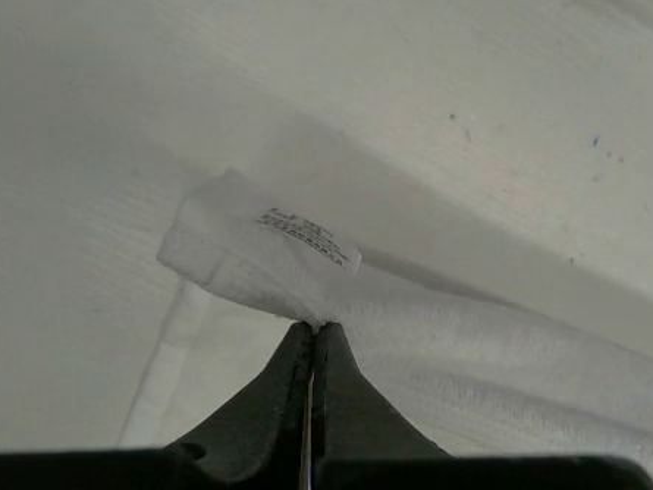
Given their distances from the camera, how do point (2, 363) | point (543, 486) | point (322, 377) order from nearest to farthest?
point (543, 486) → point (322, 377) → point (2, 363)

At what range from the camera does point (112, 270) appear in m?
0.282

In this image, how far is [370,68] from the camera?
271mm

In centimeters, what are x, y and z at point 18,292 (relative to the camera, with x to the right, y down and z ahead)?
(-14.8, 2.3, 28.1)

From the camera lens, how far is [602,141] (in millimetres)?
287

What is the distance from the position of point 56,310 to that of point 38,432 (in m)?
0.066

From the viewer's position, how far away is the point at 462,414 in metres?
0.305

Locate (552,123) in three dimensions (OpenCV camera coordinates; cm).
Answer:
(11.4, -6.1, 28.3)

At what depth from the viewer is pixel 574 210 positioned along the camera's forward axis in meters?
0.293

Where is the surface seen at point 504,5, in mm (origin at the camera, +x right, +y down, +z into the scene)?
(86, -116, 269)

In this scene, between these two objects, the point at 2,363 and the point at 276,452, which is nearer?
the point at 276,452

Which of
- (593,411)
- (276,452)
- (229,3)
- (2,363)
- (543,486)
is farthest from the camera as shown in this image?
(593,411)

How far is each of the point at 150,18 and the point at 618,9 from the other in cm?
22.5

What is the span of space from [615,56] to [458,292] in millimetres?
143

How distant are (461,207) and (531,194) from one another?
0.038 m

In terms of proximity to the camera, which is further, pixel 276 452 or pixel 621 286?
pixel 621 286

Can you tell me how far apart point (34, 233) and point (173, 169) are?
7.3 cm

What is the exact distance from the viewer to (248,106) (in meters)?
0.270

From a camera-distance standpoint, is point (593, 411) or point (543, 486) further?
point (593, 411)

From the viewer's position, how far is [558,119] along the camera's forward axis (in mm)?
283

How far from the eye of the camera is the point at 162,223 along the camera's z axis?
27.8 cm

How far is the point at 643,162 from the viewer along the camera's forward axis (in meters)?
0.291
